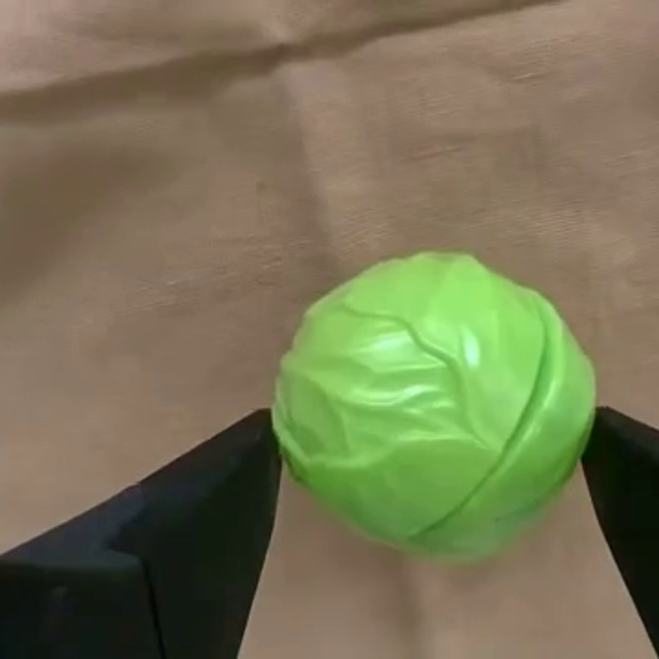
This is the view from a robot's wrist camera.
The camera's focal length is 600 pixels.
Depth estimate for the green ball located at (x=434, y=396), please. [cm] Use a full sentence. The z-distance from the camera to the green ball located at (x=434, y=396) is 8.5 cm.
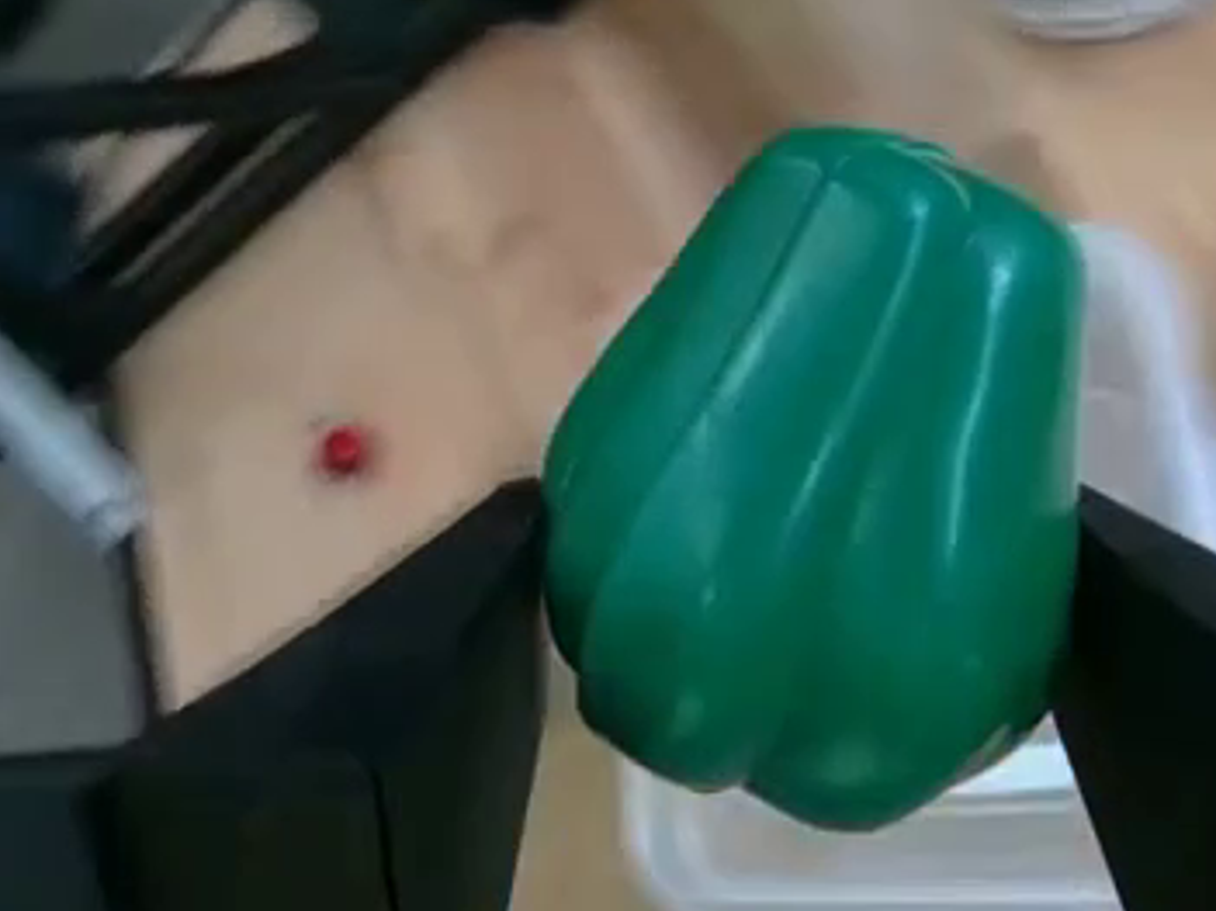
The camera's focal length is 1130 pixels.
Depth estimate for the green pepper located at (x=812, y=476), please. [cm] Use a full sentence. The z-distance from the camera to the green pepper located at (x=812, y=476) is 8.7 cm.
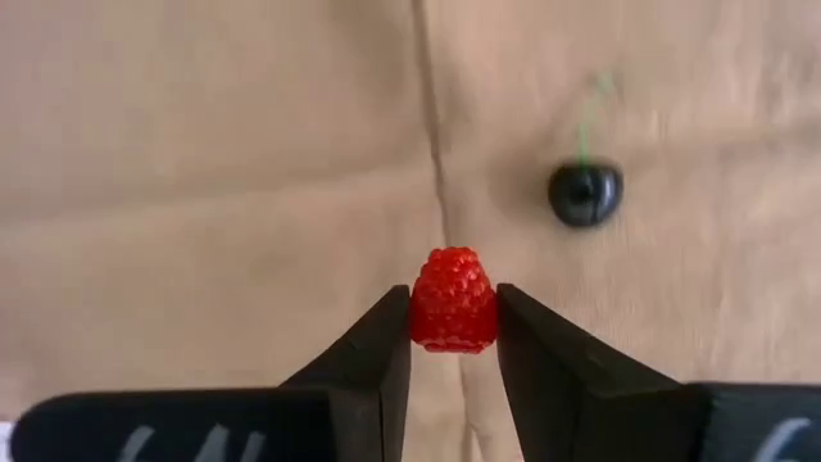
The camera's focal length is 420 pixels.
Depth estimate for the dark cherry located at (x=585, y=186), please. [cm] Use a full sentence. The z-distance from the camera to the dark cherry located at (x=585, y=186) is 13.5 cm.
